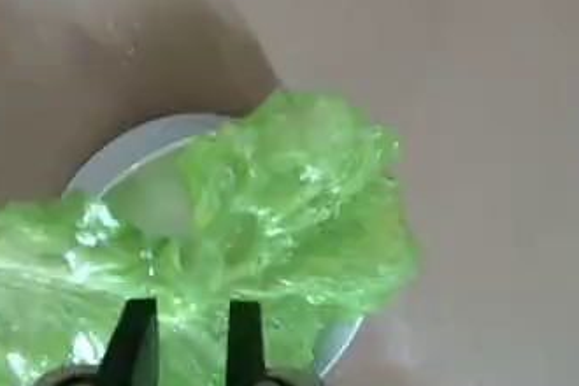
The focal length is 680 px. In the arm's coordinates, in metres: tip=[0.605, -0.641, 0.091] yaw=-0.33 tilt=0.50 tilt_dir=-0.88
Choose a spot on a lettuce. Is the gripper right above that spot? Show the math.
Lettuce: at (195, 246)
Where the gripper would land: (185, 318)
Offset right in the image ≈ 0.006 m
Offset up in the image ≈ 0.014 m
Image right, in the arm's axes = (cos(yaw), sin(yaw)) = (cos(-0.33), sin(-0.33)) = (0.946, -0.324)
Image up, in the arm's axes = (-sin(yaw), cos(yaw)) = (0.324, 0.946)
Move = offset right · image right + offset up · image up = 0.006 · (0.946, -0.324) + 0.014 · (0.324, 0.946) = (0.010, 0.011) m
New position = tip + move = (0.605, -0.641) + (0.010, 0.011) = (0.615, -0.630) m
Distance to move = √(0.010² + 0.011²) = 0.015 m
Lined up (within 0.02 m)? 0.015 < 0.02, so yes
